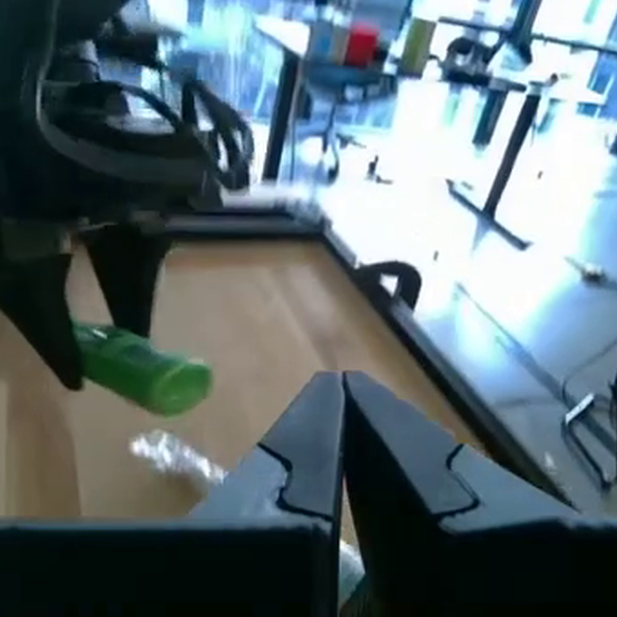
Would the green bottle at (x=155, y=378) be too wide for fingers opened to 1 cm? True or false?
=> True
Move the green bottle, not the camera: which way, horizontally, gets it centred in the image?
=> Right
